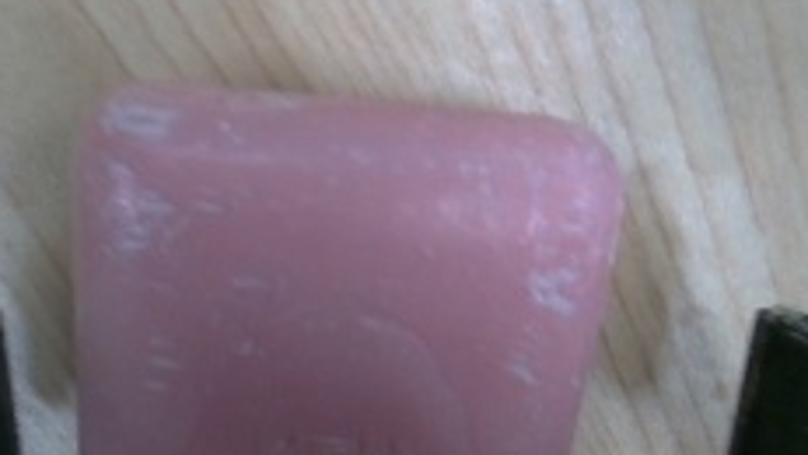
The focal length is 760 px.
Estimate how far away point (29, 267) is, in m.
0.10
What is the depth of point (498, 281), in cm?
6.4
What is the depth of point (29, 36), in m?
0.09
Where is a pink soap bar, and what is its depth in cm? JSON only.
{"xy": [344, 253], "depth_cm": 6.4}
